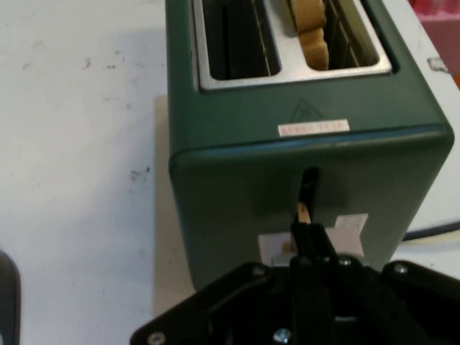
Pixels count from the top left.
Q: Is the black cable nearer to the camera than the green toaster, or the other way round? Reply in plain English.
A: The green toaster is nearer the lens.
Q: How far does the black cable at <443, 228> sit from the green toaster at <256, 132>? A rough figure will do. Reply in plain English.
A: Around 22 cm.
